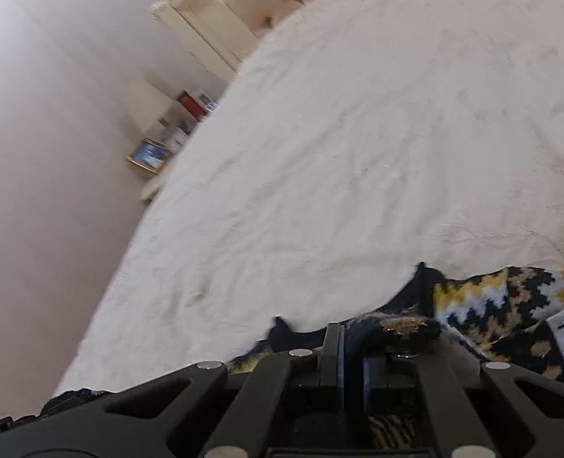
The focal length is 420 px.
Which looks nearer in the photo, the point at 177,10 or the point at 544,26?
the point at 544,26

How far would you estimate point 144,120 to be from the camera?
1.862 meters

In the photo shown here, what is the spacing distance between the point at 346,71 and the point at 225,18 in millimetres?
1010

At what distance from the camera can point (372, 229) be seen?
413 millimetres

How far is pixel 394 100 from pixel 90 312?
1.525 meters

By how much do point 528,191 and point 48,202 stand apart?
1.786 m

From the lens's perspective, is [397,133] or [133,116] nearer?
[397,133]

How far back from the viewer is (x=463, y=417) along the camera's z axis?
0.064 meters

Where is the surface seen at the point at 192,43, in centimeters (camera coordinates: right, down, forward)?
(-39.8, -76.9, 160.9)

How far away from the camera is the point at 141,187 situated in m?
1.936

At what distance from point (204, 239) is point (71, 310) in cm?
116.2

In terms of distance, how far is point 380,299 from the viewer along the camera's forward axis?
347 millimetres

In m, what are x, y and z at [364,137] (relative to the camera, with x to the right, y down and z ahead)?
(0.108, -0.123, 0.543)

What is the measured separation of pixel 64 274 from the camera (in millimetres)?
1574

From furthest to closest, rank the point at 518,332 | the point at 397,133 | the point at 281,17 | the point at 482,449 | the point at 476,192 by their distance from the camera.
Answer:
the point at 281,17
the point at 397,133
the point at 476,192
the point at 518,332
the point at 482,449

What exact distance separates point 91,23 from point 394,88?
1790mm

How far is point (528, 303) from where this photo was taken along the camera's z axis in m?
0.225

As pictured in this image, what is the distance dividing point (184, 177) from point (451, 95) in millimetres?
731

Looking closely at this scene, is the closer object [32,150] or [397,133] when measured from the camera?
[397,133]

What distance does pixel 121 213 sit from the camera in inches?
72.12

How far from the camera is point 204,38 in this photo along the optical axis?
158.5 cm

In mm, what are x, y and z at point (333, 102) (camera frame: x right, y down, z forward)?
(82, -213, 678)

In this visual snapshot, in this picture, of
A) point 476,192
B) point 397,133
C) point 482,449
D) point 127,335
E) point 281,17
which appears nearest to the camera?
point 482,449
